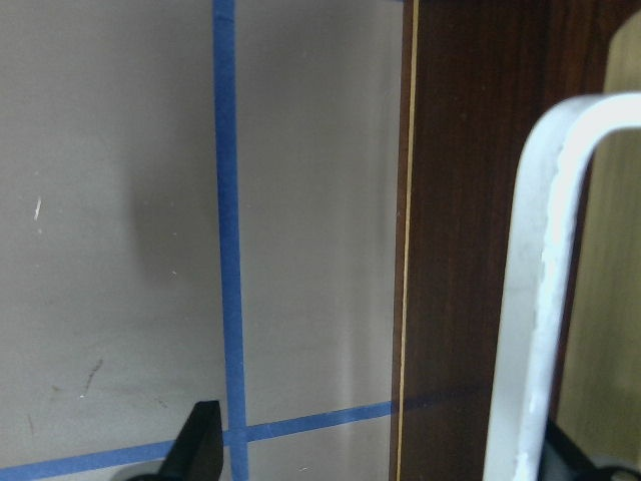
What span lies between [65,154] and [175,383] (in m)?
0.13

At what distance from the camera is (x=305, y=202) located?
0.26 metres

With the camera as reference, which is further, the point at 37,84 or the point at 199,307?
the point at 199,307

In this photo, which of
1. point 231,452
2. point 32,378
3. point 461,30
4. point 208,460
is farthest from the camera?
point 231,452

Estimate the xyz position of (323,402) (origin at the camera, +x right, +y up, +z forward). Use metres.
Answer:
(-0.004, -0.102, 0.295)

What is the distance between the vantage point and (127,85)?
0.703ft

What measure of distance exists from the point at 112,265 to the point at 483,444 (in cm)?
19.7

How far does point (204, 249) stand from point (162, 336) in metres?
0.05

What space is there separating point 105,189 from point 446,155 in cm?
16.2

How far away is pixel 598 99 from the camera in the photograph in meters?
0.12

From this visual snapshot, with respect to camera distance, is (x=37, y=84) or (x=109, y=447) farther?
(x=109, y=447)

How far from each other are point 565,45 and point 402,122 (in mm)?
108

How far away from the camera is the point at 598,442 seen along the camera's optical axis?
0.437 feet

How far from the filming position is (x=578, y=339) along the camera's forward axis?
0.13 metres

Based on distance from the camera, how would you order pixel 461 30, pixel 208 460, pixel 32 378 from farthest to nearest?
pixel 32 378, pixel 461 30, pixel 208 460

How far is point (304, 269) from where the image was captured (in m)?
0.27

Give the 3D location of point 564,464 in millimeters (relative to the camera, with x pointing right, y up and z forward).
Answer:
(54, -52, 108)

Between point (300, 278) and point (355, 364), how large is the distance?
7.1 centimetres

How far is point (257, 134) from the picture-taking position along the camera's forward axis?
238 millimetres

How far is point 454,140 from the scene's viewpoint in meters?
0.21

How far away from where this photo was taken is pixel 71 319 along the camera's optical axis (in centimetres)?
23.5

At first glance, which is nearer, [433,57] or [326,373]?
[433,57]

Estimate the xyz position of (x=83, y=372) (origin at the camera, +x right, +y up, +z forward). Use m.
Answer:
(-0.128, -0.069, 0.244)
